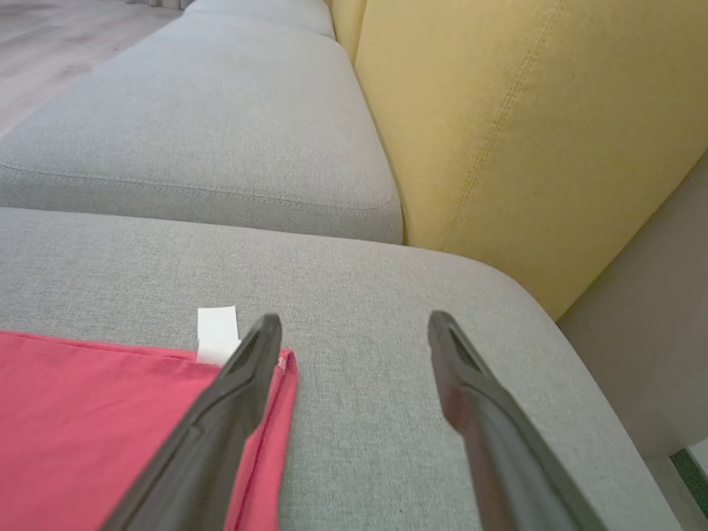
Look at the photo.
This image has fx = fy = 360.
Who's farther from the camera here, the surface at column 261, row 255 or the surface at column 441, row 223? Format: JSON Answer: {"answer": "surface at column 441, row 223"}
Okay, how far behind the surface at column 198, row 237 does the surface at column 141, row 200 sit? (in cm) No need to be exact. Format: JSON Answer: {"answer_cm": 11}
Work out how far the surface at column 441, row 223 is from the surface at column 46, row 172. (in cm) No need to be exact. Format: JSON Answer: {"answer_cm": 50}
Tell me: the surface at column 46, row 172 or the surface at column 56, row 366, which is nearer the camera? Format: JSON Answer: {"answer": "surface at column 56, row 366"}
